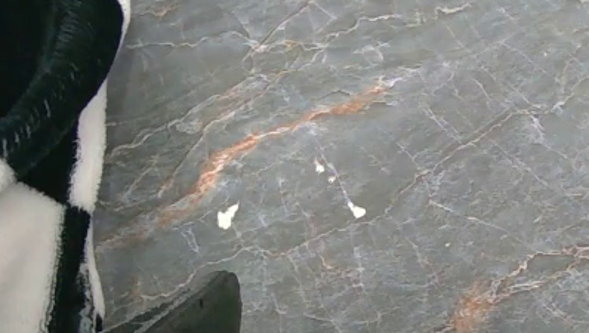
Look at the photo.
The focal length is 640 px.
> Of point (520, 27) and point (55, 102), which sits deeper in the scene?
point (520, 27)
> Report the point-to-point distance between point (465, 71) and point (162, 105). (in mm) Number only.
125
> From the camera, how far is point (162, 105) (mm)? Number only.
280
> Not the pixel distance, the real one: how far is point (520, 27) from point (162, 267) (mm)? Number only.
174
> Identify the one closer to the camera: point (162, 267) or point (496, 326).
point (496, 326)
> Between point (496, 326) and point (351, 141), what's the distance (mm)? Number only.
92
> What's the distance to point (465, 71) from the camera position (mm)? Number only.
258
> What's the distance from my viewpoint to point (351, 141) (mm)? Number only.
250
